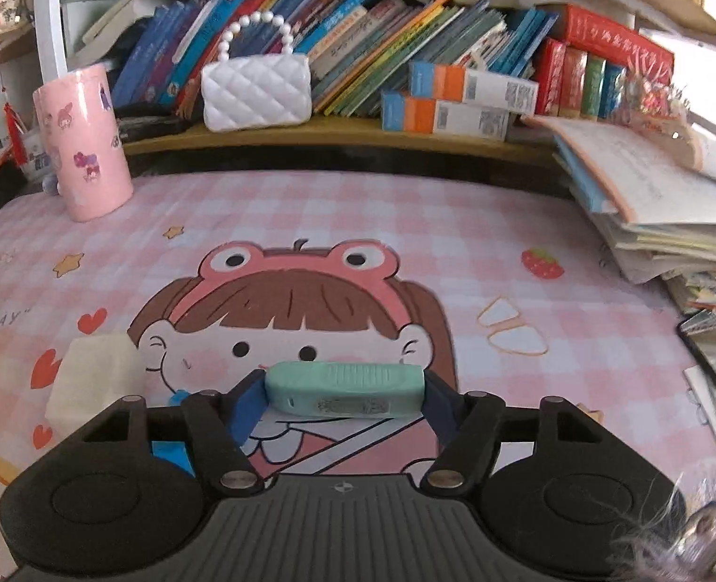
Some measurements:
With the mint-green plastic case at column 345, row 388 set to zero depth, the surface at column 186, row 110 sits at 26 cm.
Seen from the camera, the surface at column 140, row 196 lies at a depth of 33 cm.
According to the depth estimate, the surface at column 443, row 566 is 4 cm from the camera.
